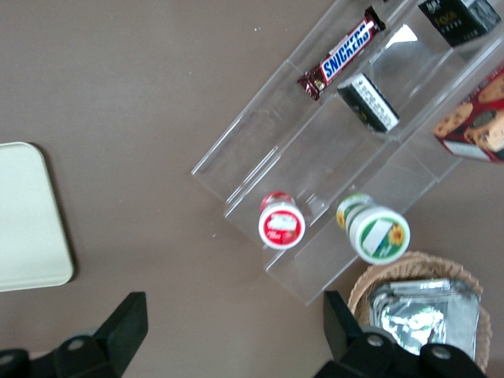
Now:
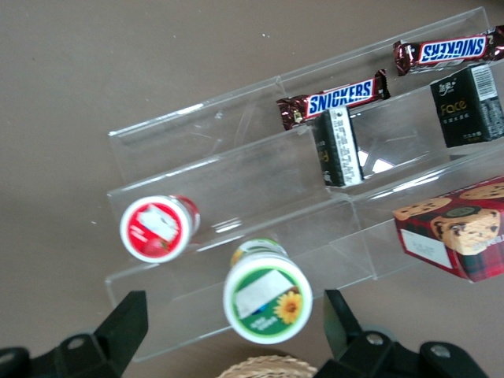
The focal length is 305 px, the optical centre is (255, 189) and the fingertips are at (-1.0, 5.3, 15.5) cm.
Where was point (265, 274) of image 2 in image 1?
[374, 225]
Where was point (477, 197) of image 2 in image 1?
[492, 97]
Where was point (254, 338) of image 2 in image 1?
[384, 260]
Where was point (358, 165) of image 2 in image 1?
[391, 110]
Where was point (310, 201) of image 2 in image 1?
[365, 149]
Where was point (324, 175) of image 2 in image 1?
[367, 126]
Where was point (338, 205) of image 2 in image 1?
[390, 147]
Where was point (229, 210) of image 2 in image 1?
[310, 184]
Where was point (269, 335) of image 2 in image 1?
[392, 255]
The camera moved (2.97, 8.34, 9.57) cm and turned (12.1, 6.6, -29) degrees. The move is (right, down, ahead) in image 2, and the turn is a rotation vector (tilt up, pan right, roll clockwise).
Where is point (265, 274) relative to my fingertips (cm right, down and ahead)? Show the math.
Same point in image 1: (374, 225)
Lens distortion: small
Without the rotation = (374, 225) rotated by (-12.1, -6.6, 29) degrees = (294, 336)
Parallax in y = 336 - 274 = 62 px
Pixels from centre = 336 - 189 = 147 px
Depth = (focal length × move down - pixels from centre × move ahead) / parallax = (305 × 8.34 - 147 × 9.57) / 62 = (2543.7 - 1406.79) / 62 = 1136.91 / 62 = 18.3 cm
Right of the camera = (x - centre x) × depth / focal length = (265 - 255) × 18.3 / 305 = 0.6 cm
Down from the camera = (y - centre y) × depth / focal length = (274 - 189) × 18.3 / 305 = 5.1 cm
From the fingertips = (right, down, depth) - fingertips = (0.6, 5.1, 18.3) - (-1.0, 5.3, 15.5) = (1.6, -0.2, 2.8) cm
Is that point where the fingertips would close? no
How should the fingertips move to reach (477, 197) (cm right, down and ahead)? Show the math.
Same point in image 1: (492, 97)
Lens distortion: small
Without the rotation = (492, 97) rotated by (-12.1, -6.6, 29) degrees = (439, 272)
Parallax in y = 272 - 197 = 75 px
Pixels from centre = 272 - 189 = 83 px
Depth = (focal length × move down - pixels from centre × move ahead) / parallax = (305 × 8.34 - 83 × 9.57) / 75 = (2543.7 - 794.31) / 75 = 1749.39 / 75 = 23.3 cm
Right of the camera ≈ 17.2 cm
Down from the camera ≈ 0.6 cm
From the fingertips = (right, down, depth) - fingertips = (17.2, 0.6, 23.3) - (-1.0, 5.3, 15.5) = (18.2, -4.7, 7.8) cm
Is that point where the fingertips would close? no
